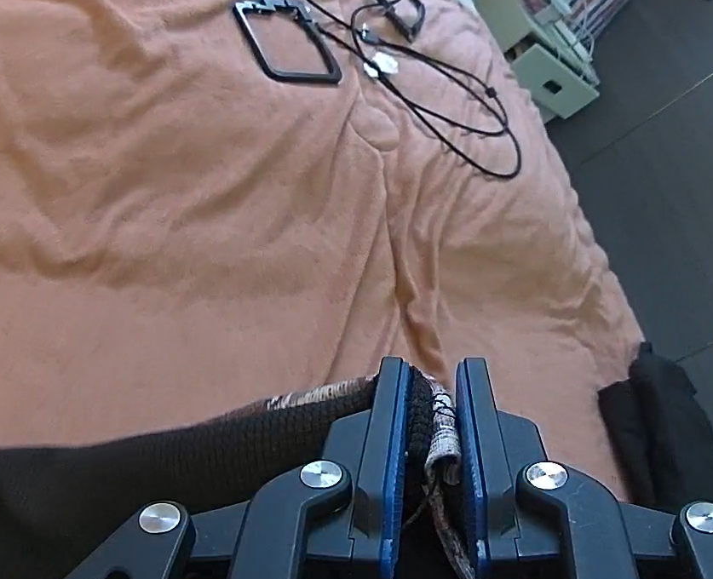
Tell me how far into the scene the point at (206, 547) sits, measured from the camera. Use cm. It's roughly 7 cm from the lens.
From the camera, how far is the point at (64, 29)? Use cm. 26 cm or so.
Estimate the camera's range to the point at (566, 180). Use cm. Its depth is about 70 cm.
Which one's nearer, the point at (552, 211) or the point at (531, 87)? The point at (552, 211) is nearer.
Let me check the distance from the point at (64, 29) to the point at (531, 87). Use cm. Approximately 132 cm.
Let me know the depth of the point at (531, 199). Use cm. Around 52 cm.
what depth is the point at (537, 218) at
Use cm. Looks like 51 cm.
